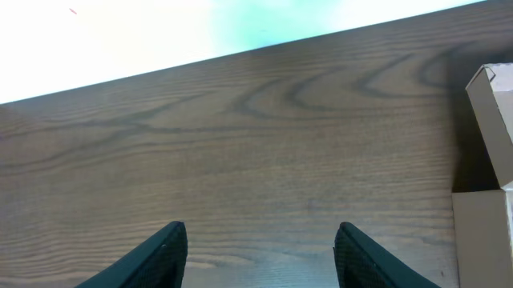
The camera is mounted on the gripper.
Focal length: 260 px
**Question:** left or right to line up w/ the box seen at <490, 85>?
**Answer:** right

**Question:** Ignoring left-right and up-down, how far ahead of the fingers along the tool axis is the box seen at <490, 85>? A rough figure will do.
**Answer:** 22 cm

